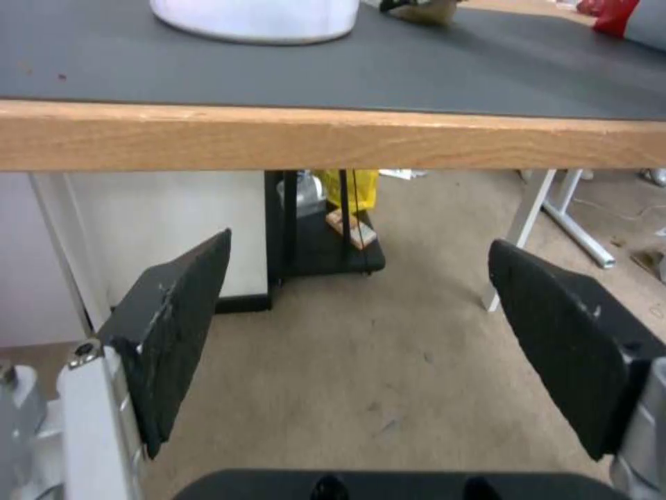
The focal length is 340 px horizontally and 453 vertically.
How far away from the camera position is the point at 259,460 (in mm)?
825

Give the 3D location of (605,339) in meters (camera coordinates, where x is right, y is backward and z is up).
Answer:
(0.061, -0.074, -0.015)

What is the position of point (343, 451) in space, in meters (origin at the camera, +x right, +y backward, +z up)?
(0.028, -0.850, -0.378)

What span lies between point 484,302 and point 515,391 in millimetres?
302

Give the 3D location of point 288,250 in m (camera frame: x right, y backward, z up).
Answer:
(-0.159, -1.252, 0.004)

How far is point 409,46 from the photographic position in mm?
311

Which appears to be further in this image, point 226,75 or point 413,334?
point 413,334

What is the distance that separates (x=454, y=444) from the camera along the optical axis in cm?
88.0

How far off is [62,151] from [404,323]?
107.8 centimetres

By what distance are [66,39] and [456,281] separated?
1302 mm

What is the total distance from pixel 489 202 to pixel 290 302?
1.19 metres

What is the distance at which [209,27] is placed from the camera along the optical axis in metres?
0.25

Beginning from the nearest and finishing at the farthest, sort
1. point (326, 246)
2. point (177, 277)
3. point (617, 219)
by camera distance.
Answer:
1. point (177, 277)
2. point (326, 246)
3. point (617, 219)

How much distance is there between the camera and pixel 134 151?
0.579 feet

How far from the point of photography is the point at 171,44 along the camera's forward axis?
9.68 inches

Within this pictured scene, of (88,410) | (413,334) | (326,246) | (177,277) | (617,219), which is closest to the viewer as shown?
(88,410)

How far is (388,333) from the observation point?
1120mm

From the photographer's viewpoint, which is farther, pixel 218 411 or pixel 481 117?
pixel 218 411

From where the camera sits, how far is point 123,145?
174 mm

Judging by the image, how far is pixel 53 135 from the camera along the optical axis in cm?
16.6

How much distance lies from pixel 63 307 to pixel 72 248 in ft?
0.57

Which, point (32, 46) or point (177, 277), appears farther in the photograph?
point (32, 46)

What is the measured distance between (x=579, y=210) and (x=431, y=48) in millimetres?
1917
